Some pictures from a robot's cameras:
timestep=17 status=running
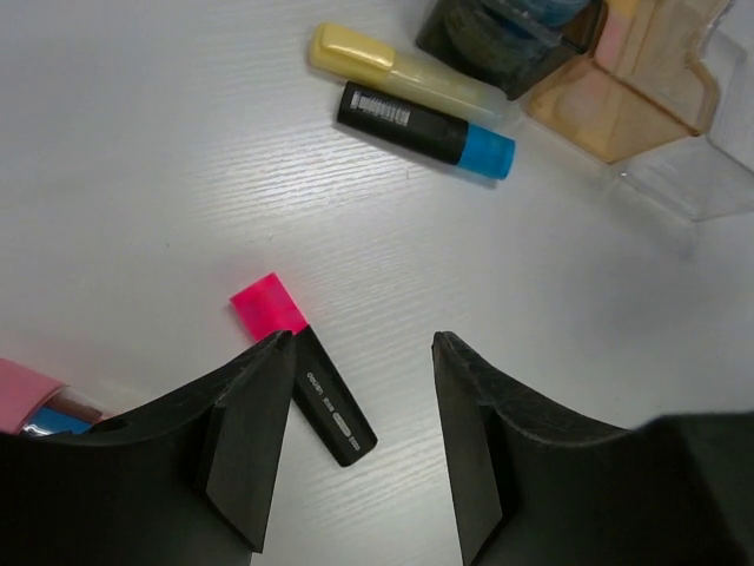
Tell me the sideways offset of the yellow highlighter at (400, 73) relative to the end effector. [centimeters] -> 1.8 cm to the right
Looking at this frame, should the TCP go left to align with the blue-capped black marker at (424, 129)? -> no
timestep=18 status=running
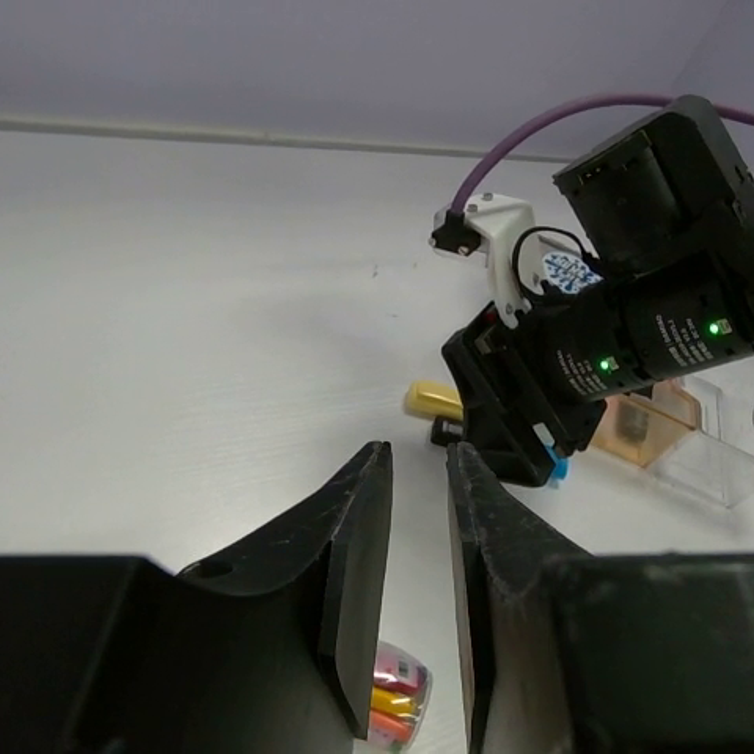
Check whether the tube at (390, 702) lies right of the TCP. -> no
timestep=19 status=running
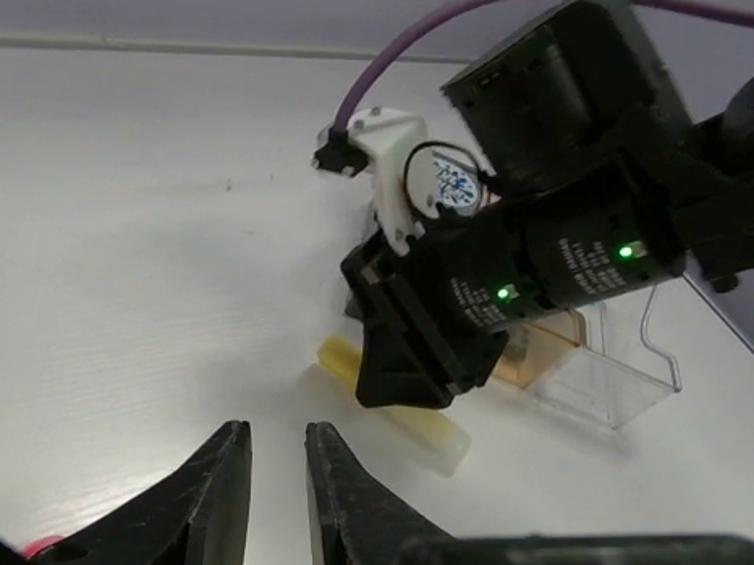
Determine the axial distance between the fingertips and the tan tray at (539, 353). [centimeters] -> 20.7 cm
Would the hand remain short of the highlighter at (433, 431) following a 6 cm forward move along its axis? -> yes
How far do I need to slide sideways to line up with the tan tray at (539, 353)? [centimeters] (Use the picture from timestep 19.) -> 17.7 cm to the right
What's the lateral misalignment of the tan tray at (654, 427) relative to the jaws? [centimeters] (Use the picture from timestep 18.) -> 17.0 cm to the right
